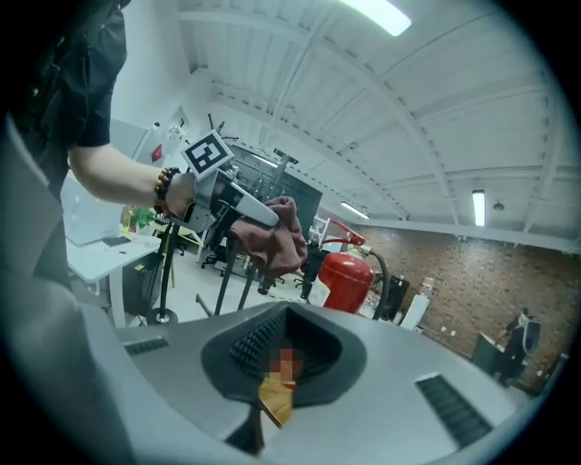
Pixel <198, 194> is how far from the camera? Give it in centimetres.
17.6 centimetres
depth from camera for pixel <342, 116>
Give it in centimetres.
156.2 centimetres
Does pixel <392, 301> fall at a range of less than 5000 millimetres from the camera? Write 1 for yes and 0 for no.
1
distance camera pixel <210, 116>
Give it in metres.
0.716 metres
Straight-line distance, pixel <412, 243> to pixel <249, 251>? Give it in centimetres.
443.3 centimetres
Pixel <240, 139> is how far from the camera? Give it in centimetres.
310.1 centimetres
